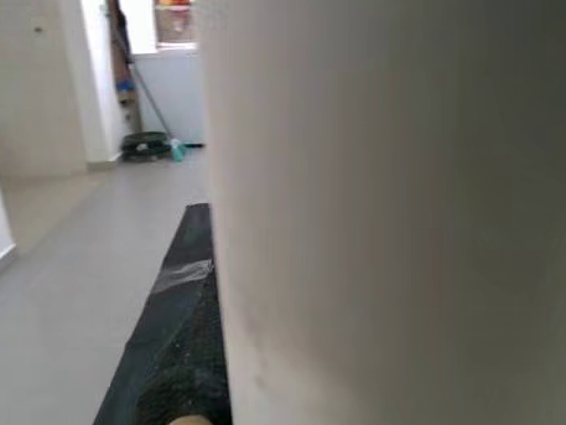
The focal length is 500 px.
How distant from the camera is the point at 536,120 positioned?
3.7 centimetres

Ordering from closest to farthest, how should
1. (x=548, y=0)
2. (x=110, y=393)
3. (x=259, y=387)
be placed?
(x=548, y=0) → (x=259, y=387) → (x=110, y=393)

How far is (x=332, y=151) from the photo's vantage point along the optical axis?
0.04m

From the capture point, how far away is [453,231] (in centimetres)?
4.2

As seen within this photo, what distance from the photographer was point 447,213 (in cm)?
4.1

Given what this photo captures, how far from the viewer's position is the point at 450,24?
36 millimetres

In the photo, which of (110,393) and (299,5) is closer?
(299,5)

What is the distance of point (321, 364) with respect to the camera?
51 millimetres

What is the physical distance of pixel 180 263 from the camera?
64.1 centimetres

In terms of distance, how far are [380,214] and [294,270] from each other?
0.01 metres

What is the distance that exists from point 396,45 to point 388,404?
0.113 feet

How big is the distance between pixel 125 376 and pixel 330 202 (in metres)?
0.45

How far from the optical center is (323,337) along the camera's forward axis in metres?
0.05

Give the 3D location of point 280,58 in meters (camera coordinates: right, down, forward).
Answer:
(0.000, -0.013, 0.041)

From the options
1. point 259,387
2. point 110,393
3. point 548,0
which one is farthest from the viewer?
point 110,393

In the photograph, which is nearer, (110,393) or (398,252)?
(398,252)

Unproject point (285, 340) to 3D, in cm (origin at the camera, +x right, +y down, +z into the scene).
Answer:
(0.0, 1.4, 5.3)

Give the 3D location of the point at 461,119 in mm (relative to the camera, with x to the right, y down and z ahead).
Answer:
(14, -7, 38)

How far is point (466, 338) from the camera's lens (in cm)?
4.6

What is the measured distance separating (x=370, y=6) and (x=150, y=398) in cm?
5.8

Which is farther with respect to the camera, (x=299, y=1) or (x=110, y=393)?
(x=110, y=393)
